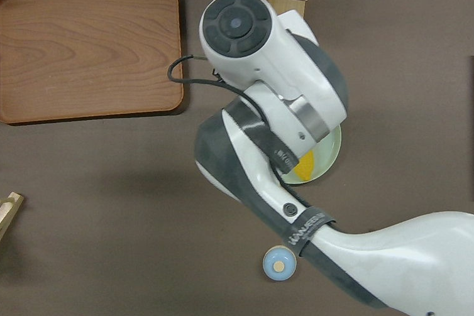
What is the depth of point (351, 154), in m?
0.848
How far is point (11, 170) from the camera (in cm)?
84.1
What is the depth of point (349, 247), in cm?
38.6
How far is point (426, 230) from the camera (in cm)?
36.8
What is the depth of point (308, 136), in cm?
44.0
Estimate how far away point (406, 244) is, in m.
0.368
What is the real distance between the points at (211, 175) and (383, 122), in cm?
50.0
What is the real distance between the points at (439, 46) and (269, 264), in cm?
55.0
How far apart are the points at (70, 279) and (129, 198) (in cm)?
18.6
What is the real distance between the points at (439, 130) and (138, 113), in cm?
59.7
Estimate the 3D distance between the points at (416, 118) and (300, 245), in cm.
52.9
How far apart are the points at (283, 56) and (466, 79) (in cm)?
58.0
